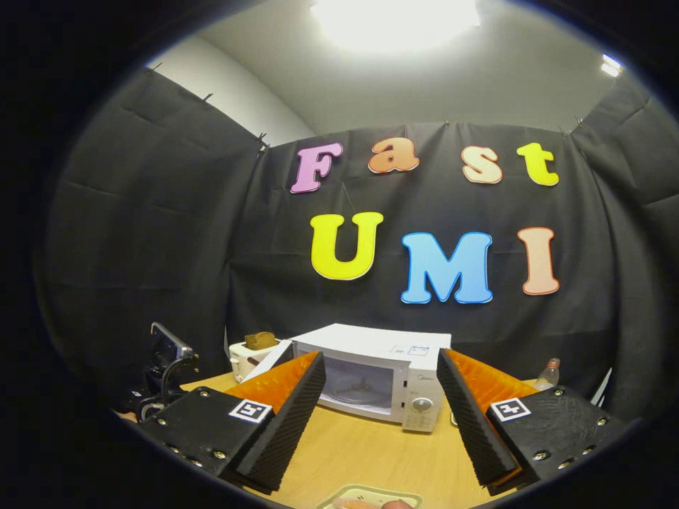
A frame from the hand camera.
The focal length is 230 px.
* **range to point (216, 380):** 59 cm
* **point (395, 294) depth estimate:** 82 cm
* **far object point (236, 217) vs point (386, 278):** point (236, 217)
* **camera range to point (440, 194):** 81 cm
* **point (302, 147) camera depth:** 118 cm
